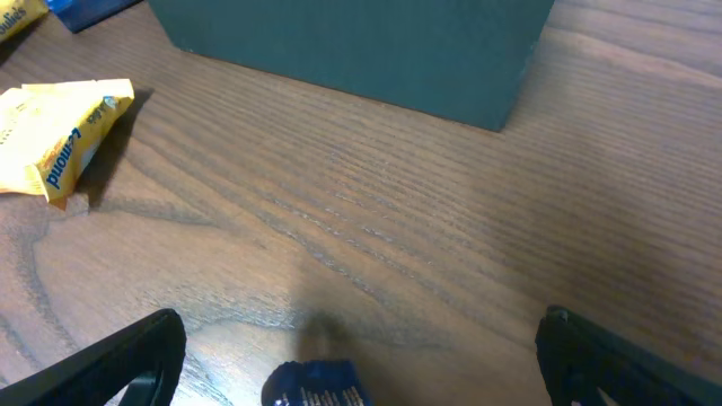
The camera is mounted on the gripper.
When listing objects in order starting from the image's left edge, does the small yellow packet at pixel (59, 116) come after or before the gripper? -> before
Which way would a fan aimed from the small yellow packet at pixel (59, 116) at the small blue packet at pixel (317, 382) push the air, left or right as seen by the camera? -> right
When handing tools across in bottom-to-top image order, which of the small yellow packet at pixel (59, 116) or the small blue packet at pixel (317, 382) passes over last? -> the small yellow packet
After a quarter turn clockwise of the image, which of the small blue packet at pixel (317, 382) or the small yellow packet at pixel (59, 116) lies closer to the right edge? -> the small yellow packet
